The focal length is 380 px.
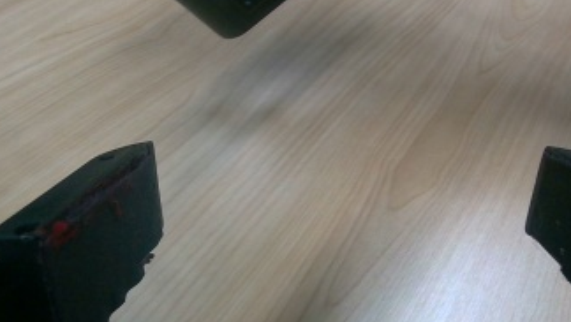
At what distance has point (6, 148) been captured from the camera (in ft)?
0.657

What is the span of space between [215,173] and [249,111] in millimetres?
44

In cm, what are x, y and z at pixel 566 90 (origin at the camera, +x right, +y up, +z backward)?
(19.5, 4.9, -25.0)

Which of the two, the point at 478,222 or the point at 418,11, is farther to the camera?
the point at 418,11

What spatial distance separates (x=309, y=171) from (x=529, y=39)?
0.209 m

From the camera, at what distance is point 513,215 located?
0.656 feet

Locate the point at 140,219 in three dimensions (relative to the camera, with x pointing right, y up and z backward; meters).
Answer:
(-0.029, -0.011, -0.078)

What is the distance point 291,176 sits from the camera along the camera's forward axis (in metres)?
0.203

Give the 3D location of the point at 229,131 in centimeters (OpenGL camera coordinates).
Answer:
(-3.1, 1.7, -21.5)

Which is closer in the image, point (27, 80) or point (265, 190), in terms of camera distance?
point (265, 190)

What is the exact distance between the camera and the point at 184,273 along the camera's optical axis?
0.175 meters

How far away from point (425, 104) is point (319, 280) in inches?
5.10

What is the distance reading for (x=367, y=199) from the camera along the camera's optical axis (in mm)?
199

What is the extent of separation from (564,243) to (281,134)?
0.155m

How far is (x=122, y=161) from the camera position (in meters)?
0.076

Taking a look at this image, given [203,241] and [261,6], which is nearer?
[261,6]

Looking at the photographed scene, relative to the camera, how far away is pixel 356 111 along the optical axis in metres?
0.228

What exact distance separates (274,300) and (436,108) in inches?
5.94

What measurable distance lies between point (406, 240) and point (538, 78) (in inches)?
6.51

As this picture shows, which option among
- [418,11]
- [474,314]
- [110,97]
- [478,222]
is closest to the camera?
[474,314]

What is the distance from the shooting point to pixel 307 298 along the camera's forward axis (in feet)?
0.568

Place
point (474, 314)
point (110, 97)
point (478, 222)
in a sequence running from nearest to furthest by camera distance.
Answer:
point (474, 314), point (478, 222), point (110, 97)

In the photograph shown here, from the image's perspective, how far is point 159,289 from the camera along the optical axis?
0.171 meters
